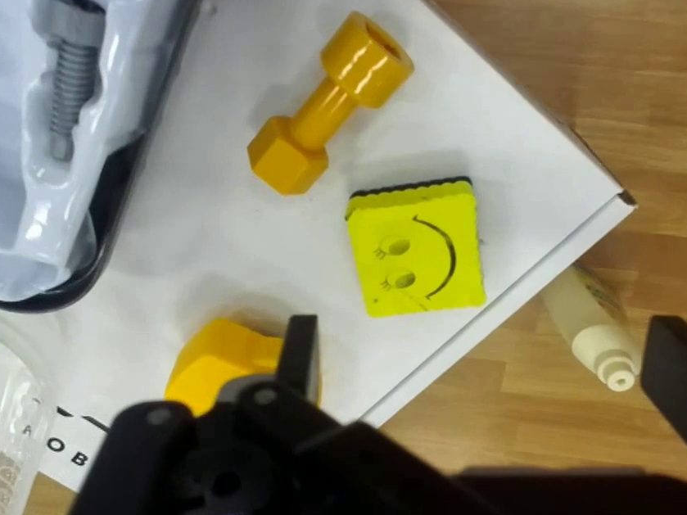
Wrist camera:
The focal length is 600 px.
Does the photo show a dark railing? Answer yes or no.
No
